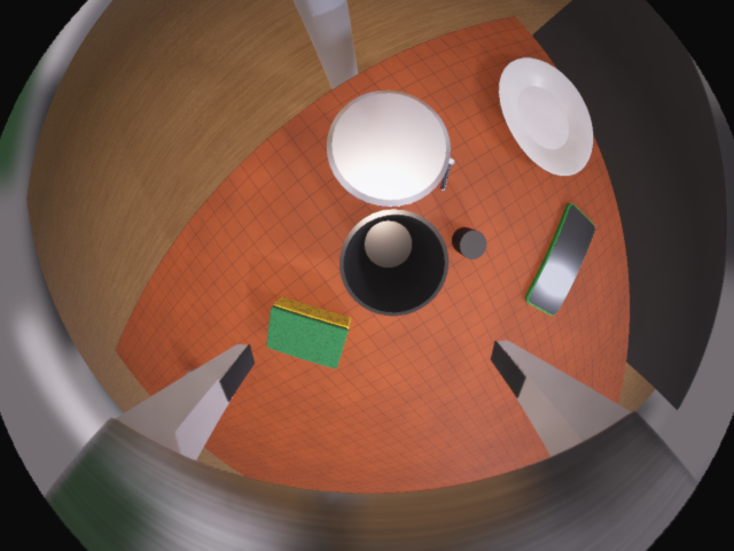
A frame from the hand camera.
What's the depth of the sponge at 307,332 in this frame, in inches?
9.9
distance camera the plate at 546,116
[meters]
0.192
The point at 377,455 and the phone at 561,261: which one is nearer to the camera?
phone at 561,261
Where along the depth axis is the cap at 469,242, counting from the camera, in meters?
0.220
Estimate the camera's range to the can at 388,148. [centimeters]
12.5
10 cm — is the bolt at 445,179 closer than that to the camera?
No
